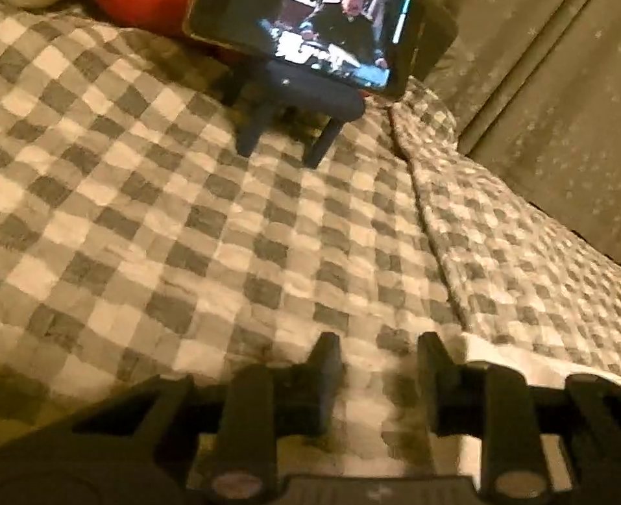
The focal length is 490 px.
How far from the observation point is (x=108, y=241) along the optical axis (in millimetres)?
185

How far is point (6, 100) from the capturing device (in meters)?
0.20

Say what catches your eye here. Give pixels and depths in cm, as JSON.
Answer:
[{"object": "checked bedspread", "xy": [137, 187], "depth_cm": 21.7}, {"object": "phone", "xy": [306, 9], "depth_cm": 25.9}, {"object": "small dark stand", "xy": [315, 93], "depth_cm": 27.1}]

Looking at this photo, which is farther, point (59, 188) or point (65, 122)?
point (65, 122)

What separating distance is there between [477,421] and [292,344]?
0.339ft

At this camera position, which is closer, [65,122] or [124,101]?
[65,122]

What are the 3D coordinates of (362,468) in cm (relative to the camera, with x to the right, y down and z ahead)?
(1.7, 7.9, 16.6)

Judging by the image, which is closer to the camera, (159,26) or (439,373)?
(439,373)

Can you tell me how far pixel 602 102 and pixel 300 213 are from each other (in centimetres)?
204.7

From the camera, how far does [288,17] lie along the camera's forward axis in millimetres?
255

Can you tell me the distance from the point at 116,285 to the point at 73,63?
139mm

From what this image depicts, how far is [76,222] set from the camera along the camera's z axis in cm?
18.2

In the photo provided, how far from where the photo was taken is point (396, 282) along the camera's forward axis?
267 mm

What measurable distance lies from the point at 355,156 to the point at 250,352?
0.669 ft

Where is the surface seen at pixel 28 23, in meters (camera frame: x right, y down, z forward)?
(-0.163, -0.123, 0.217)

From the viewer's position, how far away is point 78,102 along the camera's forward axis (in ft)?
0.75

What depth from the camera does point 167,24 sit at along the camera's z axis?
304 mm

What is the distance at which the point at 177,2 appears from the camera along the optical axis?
0.30 meters
